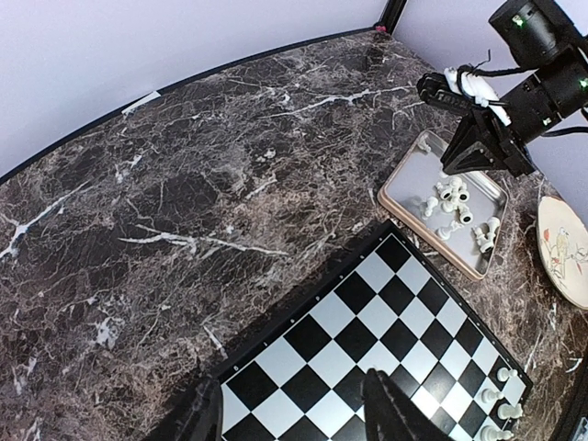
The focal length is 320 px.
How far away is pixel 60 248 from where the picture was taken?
269 millimetres

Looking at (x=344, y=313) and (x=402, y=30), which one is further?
(x=402, y=30)

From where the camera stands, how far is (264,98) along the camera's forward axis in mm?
411

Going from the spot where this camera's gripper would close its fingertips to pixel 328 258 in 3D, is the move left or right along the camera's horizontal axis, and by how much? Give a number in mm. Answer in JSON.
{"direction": "right", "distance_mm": 40}

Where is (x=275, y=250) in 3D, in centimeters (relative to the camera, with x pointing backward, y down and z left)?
(-31.1, 2.8, 1.1)

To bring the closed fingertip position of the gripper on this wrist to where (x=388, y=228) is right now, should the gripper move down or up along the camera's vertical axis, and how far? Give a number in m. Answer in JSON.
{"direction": "up", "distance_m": 0.047}

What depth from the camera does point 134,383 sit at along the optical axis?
229 mm

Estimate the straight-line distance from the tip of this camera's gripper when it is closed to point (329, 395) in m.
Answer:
0.176

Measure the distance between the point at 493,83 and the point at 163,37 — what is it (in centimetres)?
62.2

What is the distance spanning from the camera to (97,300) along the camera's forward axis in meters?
0.255

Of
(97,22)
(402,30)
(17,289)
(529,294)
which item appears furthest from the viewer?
(402,30)

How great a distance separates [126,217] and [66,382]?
17.7cm

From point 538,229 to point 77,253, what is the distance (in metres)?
0.592

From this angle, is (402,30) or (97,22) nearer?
(97,22)

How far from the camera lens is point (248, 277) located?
0.294m

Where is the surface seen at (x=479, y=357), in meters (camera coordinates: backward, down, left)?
(-0.271, 0.145, -0.206)

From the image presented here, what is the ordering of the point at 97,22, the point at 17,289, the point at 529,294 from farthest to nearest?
the point at 529,294 → the point at 97,22 → the point at 17,289

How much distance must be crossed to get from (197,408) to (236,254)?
233 mm

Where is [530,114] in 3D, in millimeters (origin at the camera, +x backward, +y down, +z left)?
(-231, -105, -239)

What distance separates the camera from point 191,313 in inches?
10.57

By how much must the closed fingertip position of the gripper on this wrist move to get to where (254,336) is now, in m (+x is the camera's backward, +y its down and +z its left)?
(-0.162, 0.043, 0.030)

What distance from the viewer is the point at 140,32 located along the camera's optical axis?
319 mm

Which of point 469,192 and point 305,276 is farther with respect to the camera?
point 469,192

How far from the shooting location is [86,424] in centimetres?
20.1

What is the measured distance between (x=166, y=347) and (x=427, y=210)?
321mm

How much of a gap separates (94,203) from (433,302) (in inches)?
14.72

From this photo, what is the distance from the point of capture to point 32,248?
0.859ft
